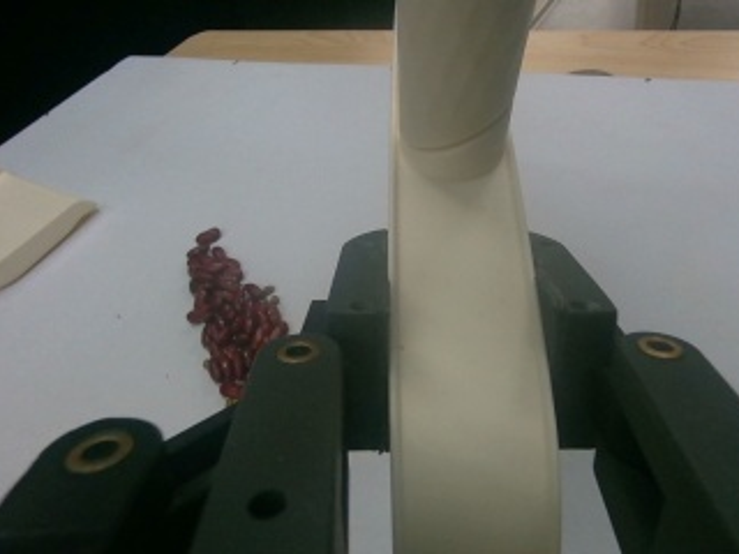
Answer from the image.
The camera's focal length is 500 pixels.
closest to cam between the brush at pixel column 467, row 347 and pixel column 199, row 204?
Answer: brush at pixel column 467, row 347
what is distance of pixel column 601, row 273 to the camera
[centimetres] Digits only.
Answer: 23.0
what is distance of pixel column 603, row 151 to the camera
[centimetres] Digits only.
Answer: 28.3
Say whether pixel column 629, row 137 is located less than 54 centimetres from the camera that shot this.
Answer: Yes.
